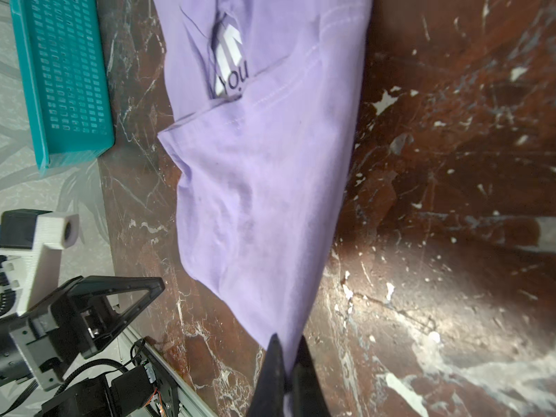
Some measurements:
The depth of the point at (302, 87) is 14.8 centimeters.
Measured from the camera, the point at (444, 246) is 11.4 centimeters away.
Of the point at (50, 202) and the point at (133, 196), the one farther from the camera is the point at (50, 202).
